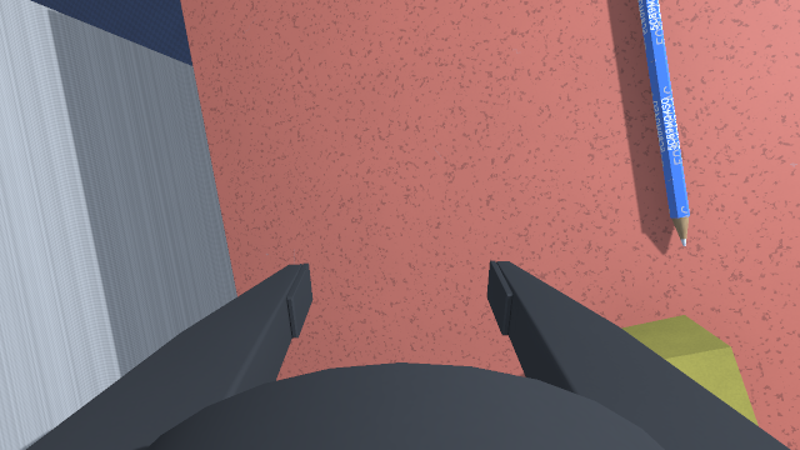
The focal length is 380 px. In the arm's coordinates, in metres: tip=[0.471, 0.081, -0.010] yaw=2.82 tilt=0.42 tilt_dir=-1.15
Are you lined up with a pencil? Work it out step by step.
Pencil: at (665, 115)
Going straight down, the gripper lands at: (440, 249)
Error right in the picture ≈ 0.100 m
Error up in the picture ≈ 0.062 m
Picture right, in the arm's axes = (cos(yaw), sin(yaw)) = (cos(2.82), sin(2.82)) = (-0.949, 0.316)
Picture up, in the arm's axes = (-sin(yaw), cos(yaw)) = (-0.316, -0.949)
Move = error right × picture right + error up × picture up = 0.100 × (-0.949, 0.316) + 0.062 × (-0.316, -0.949) = (-0.114, -0.027) m
Goal = tip + move = (0.471, 0.081) + (-0.114, -0.027) = (0.357, 0.054) m
Length of the move = √((-0.114)² + (-0.027)²) = 0.117 m
Lined up (within 0.02 m)? 0.117 ≥ 0.02, so no
